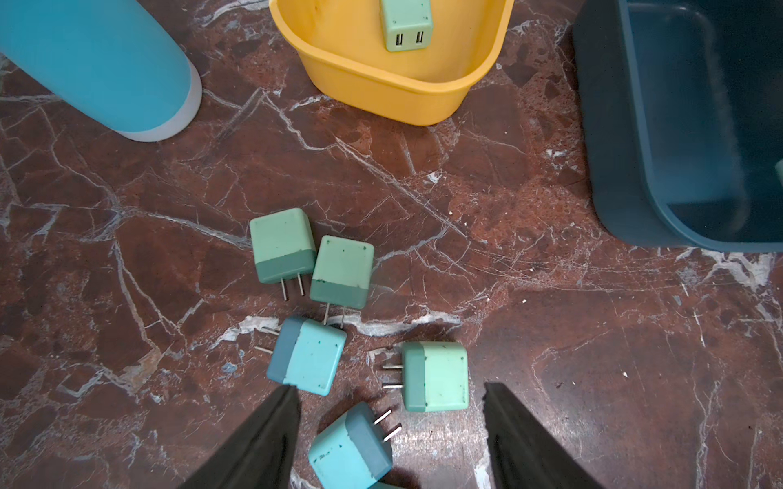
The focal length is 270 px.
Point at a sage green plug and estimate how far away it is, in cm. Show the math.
Location: (281, 235)
Opposite edges: (274, 213), (290, 278)
Apparent size = sqrt((290 - 274)^2 + (278 - 213)^2) = 67 px
Real size: about 4.7 cm
Distance from the camera = focal length * real size / apparent size = 270 * 4.7 / 67 = 18.9 cm
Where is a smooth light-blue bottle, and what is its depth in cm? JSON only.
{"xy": [96, 49], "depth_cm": 16.4}
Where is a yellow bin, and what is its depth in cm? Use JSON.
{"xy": [411, 87], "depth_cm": 17.8}
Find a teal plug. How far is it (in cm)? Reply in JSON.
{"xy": [349, 455], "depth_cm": 18.3}
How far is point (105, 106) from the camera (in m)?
0.190
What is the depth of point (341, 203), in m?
0.233
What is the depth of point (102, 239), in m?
0.221
